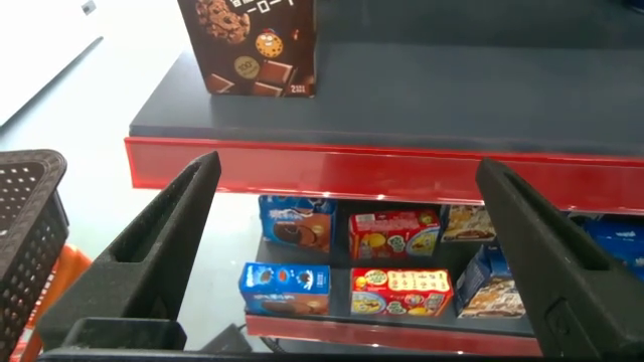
how long the red box at (394, 292) in real life
(Unit: cm)
approx. 14.5 cm
